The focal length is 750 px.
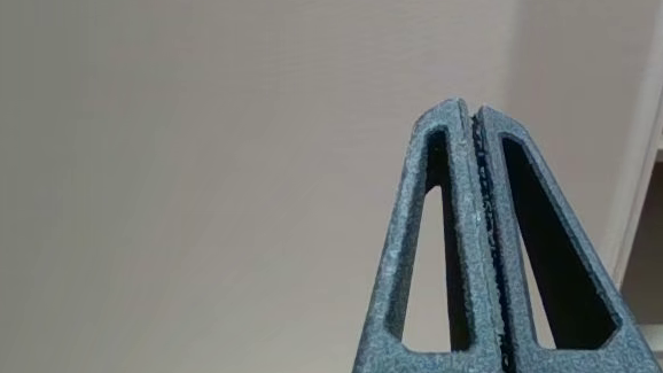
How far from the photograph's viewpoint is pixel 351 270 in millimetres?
666

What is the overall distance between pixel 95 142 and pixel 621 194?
0.425 meters

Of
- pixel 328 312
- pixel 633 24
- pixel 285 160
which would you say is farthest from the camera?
pixel 328 312

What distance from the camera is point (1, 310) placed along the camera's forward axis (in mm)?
741

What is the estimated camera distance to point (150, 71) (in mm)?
572

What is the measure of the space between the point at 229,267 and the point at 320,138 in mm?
164

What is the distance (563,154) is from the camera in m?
0.570

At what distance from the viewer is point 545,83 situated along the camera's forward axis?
1.775ft

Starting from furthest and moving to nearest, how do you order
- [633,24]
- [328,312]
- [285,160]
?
[328,312] > [285,160] > [633,24]

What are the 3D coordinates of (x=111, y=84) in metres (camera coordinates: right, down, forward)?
(-0.166, -0.078, 0.582)

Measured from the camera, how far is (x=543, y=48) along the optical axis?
0.526 meters

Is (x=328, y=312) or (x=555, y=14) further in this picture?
(x=328, y=312)

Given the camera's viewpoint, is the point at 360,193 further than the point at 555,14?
Yes

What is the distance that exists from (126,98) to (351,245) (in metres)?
0.221

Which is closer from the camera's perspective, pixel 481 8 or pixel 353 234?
pixel 481 8

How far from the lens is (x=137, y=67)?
57.2cm

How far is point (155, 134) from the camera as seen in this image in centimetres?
60.5

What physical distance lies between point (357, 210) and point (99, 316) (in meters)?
0.282

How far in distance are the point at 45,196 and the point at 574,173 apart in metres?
0.441

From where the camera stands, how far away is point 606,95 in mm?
539

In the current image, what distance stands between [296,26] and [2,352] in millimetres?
474

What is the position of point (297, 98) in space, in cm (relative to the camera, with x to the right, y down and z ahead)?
(-2.4, -6.7, 57.3)

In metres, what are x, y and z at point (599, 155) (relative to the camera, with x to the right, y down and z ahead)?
(0.211, -0.024, 0.563)
